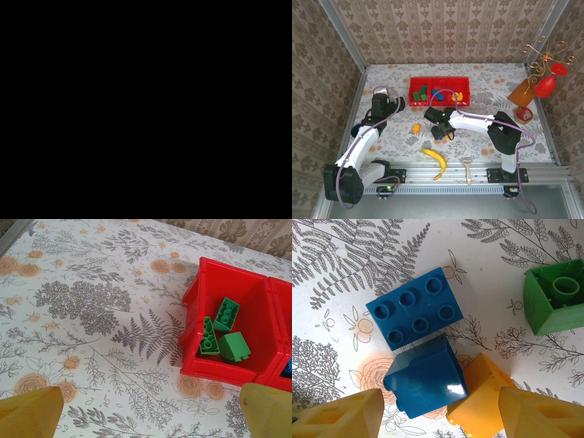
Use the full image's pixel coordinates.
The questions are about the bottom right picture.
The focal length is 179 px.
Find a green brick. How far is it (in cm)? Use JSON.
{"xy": [554, 301], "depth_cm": 9.9}
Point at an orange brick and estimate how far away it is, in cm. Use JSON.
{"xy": [480, 397], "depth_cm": 10.1}
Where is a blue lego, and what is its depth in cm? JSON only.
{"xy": [426, 383], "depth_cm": 9.9}
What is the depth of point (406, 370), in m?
0.097
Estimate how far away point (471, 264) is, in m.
0.113
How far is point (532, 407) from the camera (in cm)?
6.8
